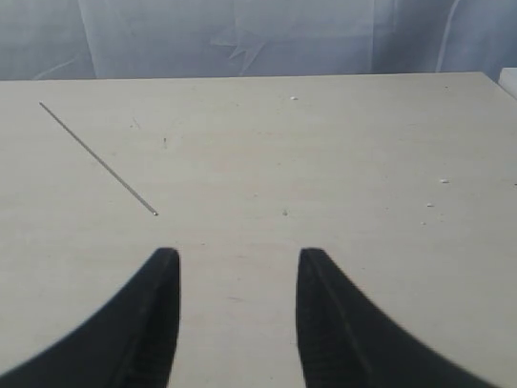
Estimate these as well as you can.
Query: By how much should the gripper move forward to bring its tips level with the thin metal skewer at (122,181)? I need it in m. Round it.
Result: roughly 0.33 meters
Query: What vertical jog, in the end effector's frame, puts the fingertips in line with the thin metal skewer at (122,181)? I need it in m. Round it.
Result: down: 0.11 meters
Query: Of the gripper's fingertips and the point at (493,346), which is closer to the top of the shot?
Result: the gripper's fingertips
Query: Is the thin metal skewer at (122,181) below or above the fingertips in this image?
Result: above
